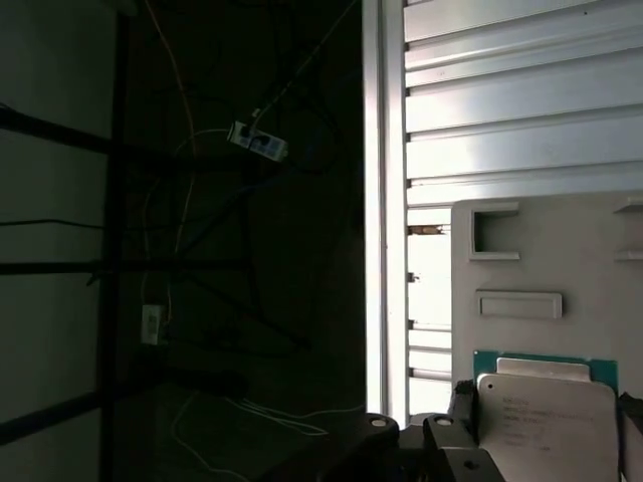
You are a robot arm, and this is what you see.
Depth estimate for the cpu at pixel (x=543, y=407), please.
About 12.8 cm
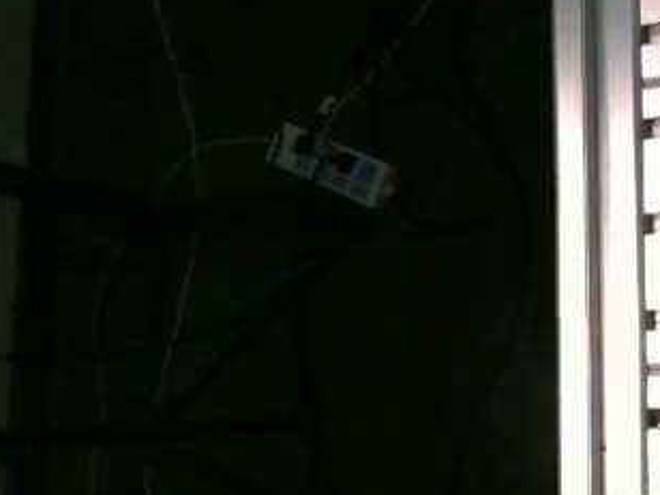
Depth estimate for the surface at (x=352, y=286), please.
About 122.9 cm
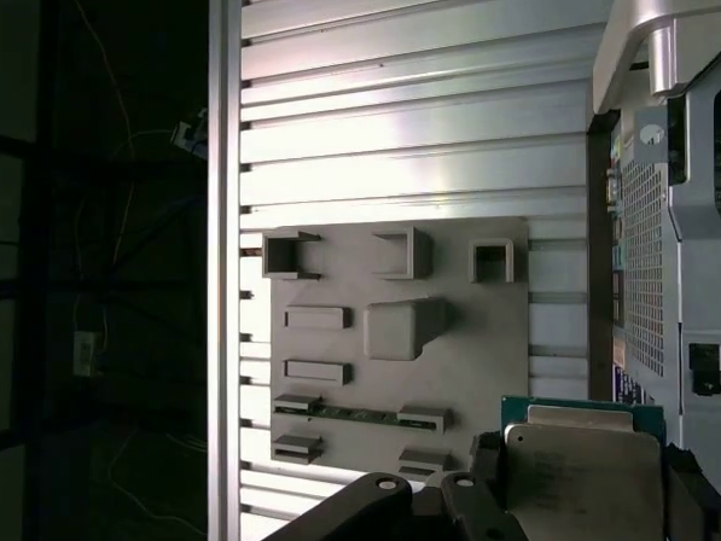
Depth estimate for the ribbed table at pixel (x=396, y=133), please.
About 36.6 cm
